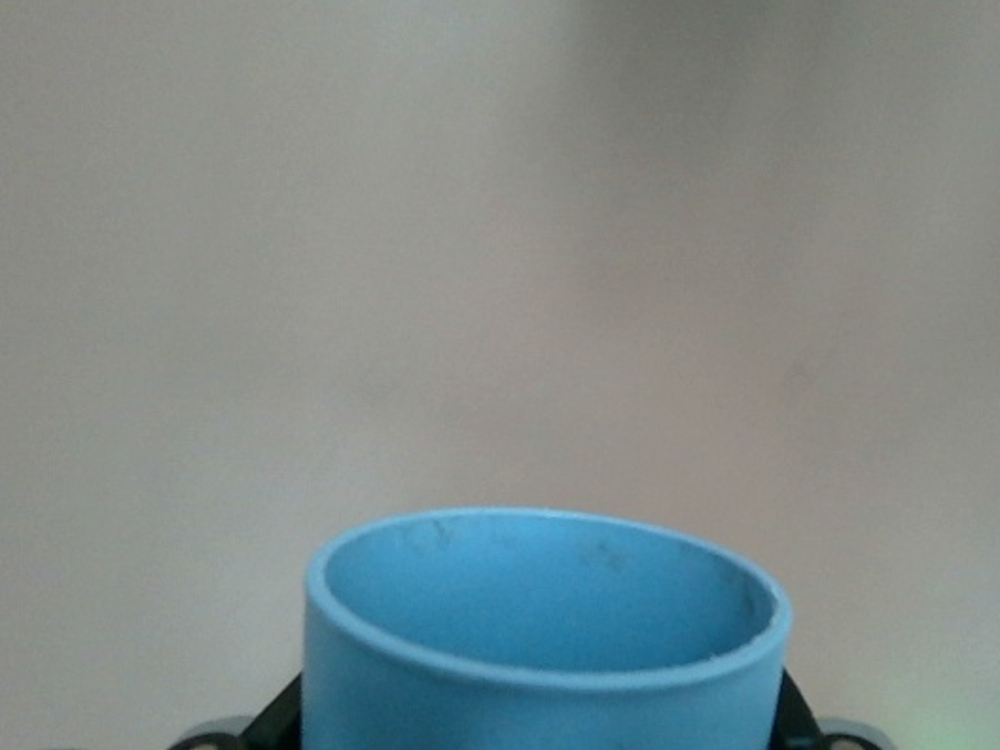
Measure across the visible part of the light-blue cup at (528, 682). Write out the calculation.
True span ≈ 7.0 cm
Opposite edges: (303, 682), (779, 682)
Apparent span = 779 - 303 = 476 px
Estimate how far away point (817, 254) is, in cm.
47.0
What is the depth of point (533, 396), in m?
0.461
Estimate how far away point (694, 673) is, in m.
0.095
